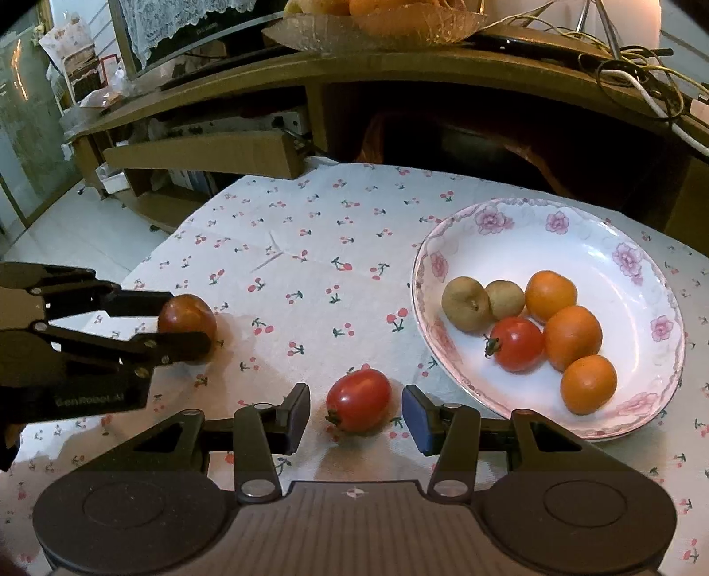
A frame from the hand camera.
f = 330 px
Q1. Where would the open drawer @ (199,153) land, bottom or top, once the image is given a quarter-turn counterclockwise?
A1. bottom

Q2. A robot computes the horizontal offset from the brighter red tomato @ (359,400) to the small tomato @ (516,343) in image pixels, with x increasing rightward. Is that offset positive or negative?
A2. positive

